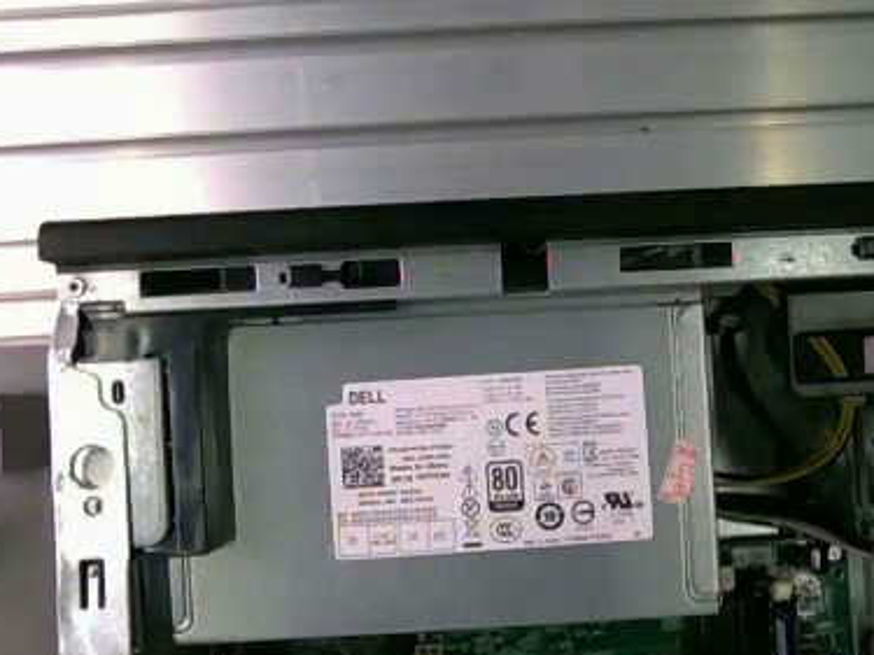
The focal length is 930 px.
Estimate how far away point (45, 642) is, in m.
0.369
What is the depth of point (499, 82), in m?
0.385
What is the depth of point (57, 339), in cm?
21.1
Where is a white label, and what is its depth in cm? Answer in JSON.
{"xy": [488, 460], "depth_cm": 22.5}
